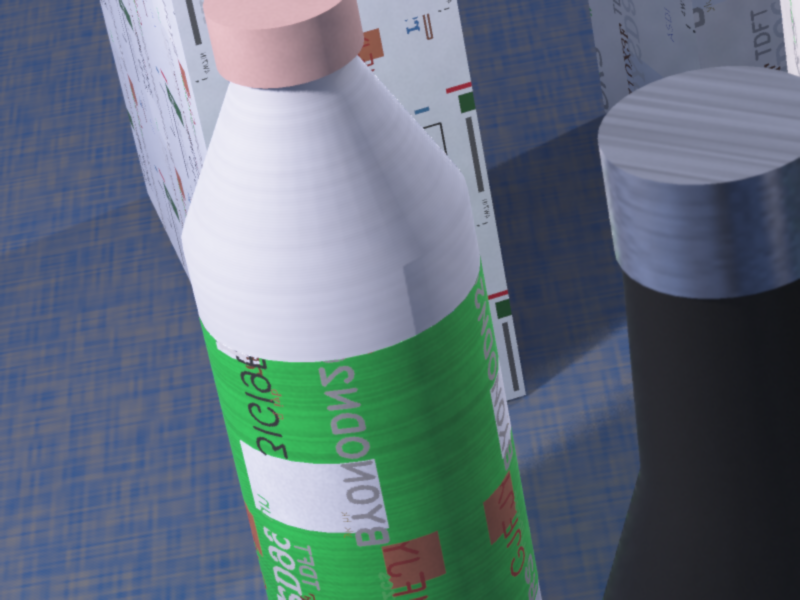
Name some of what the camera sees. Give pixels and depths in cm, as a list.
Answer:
- bottle (349, 325): 57.7 cm

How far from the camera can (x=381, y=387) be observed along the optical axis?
58.6 centimetres

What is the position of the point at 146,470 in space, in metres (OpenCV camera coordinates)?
(-0.064, 0.043, 0.737)

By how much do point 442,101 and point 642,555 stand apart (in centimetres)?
30.0

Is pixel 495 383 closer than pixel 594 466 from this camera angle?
Yes

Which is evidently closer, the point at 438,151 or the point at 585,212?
the point at 438,151

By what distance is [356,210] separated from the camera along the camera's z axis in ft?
1.88

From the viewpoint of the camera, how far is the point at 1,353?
0.80 metres

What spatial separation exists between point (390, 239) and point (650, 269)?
0.21m

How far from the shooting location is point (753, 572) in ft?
1.27

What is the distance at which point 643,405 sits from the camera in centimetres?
38.8

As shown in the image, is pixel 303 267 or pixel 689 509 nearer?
pixel 689 509

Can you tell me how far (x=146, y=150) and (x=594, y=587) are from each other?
221mm

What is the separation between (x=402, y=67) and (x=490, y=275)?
0.209ft

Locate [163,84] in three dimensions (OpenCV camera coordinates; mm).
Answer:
(-59, -54, 724)

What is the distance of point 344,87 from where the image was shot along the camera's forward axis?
0.57 meters

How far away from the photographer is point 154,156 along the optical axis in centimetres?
80.2

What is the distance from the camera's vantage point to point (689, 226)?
1.192 feet
